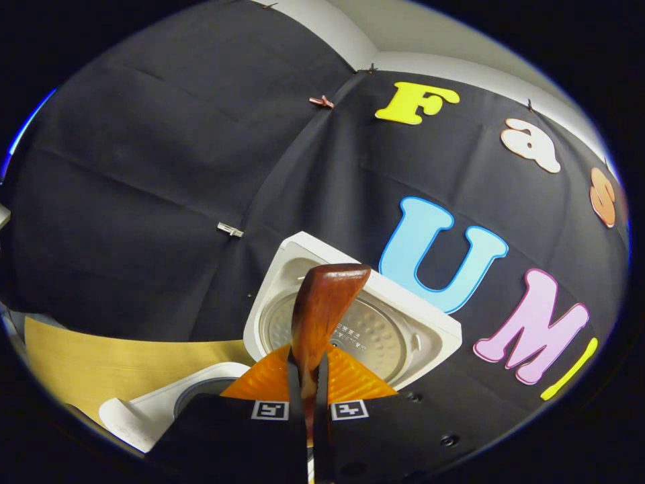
**In this picture, how far from the camera is point <381, 95>, in mm? No need to be exact.**
618 mm

**Depth to point <146, 247>, please. Answer in mm. No need to be exact.**
652 mm

**How far would I have to move to get from point <381, 95> to point <316, 203> in a straight line, in mm? No need to be exact.**
565 mm

**farther from camera: point <344, 344> or point <316, 203>?**
point <316, 203>

**distance from camera to point <311, 87>, in mm? No need to be exact.**
706 mm

**Along the optical axis, what's the offset from point <489, 217> to point <201, 297>, in mm? No need to be exact.**
271 mm

**Now find how far point <146, 247> is from point <311, 87>. Answer in mm. No need to be exact.**
1031 mm

